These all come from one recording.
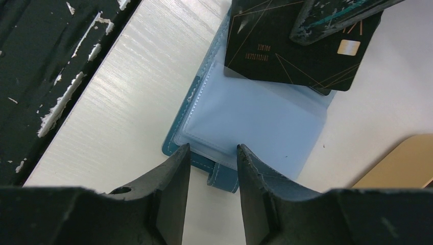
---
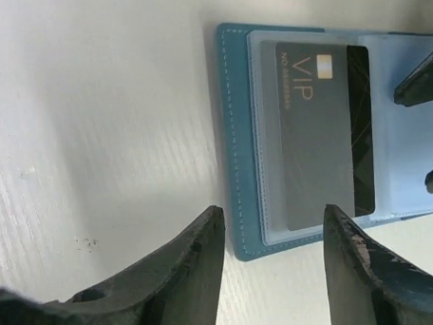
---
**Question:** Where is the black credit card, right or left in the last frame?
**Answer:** Right.

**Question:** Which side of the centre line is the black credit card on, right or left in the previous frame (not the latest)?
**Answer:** Right.

